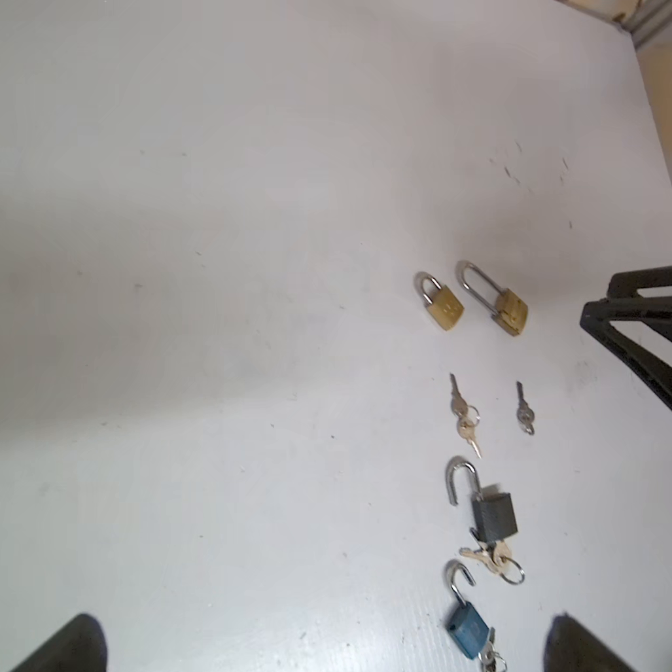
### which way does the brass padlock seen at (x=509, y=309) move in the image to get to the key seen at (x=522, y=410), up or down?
Down.

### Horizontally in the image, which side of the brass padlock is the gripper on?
Left.

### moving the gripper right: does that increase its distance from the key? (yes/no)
No.

